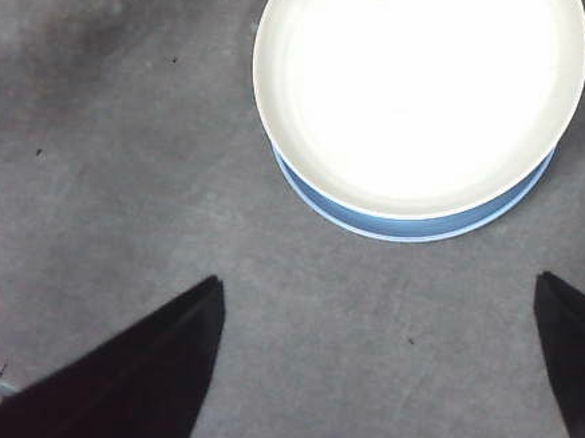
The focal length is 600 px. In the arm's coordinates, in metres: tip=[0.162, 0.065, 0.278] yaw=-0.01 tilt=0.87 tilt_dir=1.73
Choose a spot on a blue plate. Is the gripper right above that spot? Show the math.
Blue plate: pixel (423, 231)
Where the gripper would land: (461, 407)
Error right in the image ≈ -0.016 m
Error up in the image ≈ 0.100 m
Image right, in the arm's axes = (cos(yaw), sin(yaw)) = (cos(-0.01), sin(-0.01)) = (1.000, -0.010)
Image up, in the arm's axes = (-sin(yaw), cos(yaw)) = (0.010, 1.000)
Move = error right * image right + error up * image up = -0.016 * (1.000, -0.010) + 0.100 * (0.010, 1.000) = (-0.015, 0.100) m
Goal = tip + move = (0.162, 0.065) + (-0.015, 0.100) = (0.147, 0.165) m
Length of the move = sqrt((-0.015)^2 + 0.100^2) = 0.101 m
Lined up (within 0.02 m)? 0.101 >= 0.02, so no
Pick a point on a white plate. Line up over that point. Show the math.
White plate: pixel (419, 77)
Where the gripper would land: (461, 407)
Error right in the image ≈ -0.013 m
Error up in the image ≈ 0.195 m
Image right, in the arm's axes = (cos(yaw), sin(yaw)) = (cos(-0.01), sin(-0.01)) = (1.000, -0.010)
Image up, in the arm's axes = (-sin(yaw), cos(yaw)) = (0.010, 1.000)
Move = error right * image right + error up * image up = -0.013 * (1.000, -0.010) + 0.195 * (0.010, 1.000) = (-0.011, 0.195) m
Goal = tip + move = (0.162, 0.065) + (-0.011, 0.195) = (0.151, 0.260) m
Length of the move = sqrt((-0.011)^2 + 0.195^2) = 0.195 m
Lined up before the move (within 0.02 m)? 0.195 >= 0.02, so no
